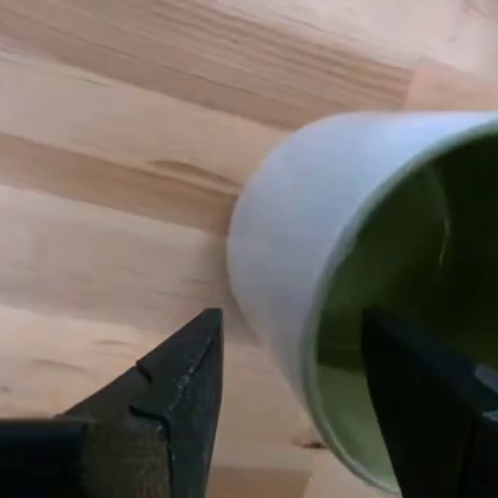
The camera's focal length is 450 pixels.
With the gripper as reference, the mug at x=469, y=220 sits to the right.
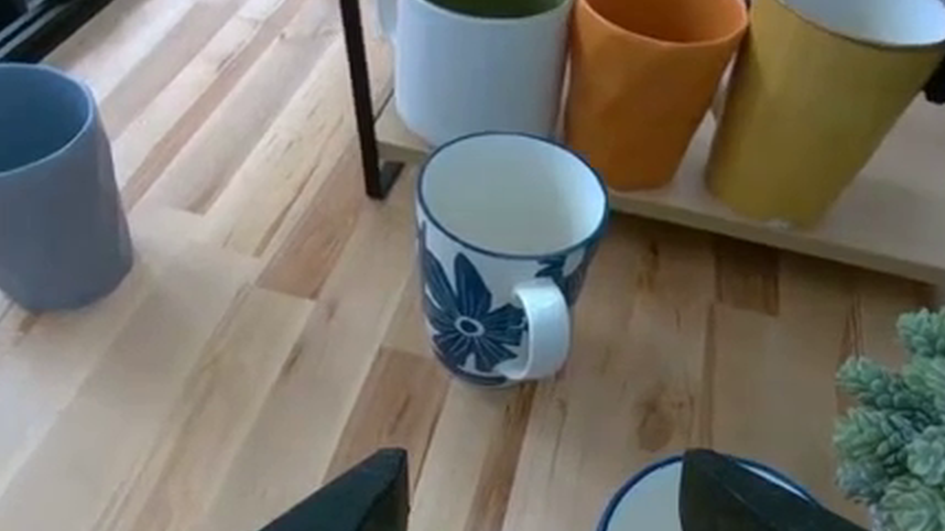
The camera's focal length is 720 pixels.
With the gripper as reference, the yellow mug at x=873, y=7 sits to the right.
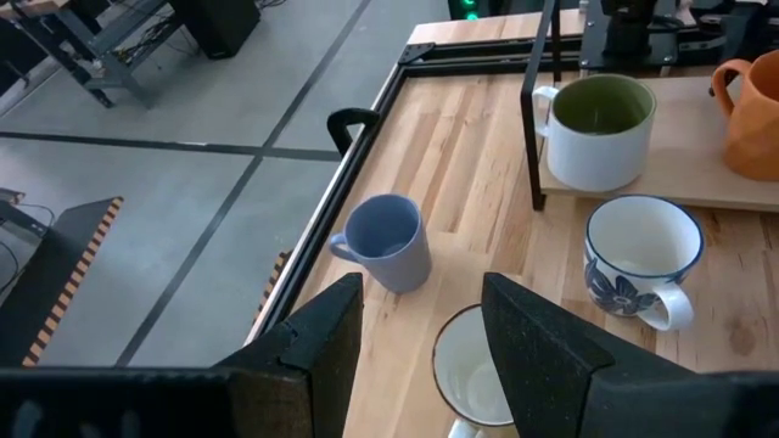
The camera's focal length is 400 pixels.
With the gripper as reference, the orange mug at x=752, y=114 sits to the right.
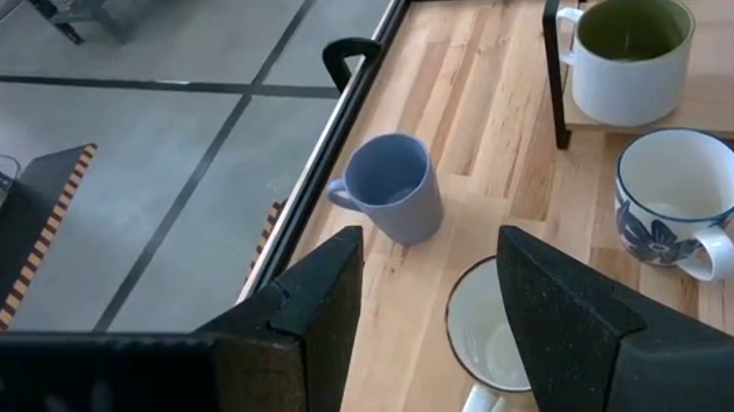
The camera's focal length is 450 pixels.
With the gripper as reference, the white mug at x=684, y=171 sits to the right.
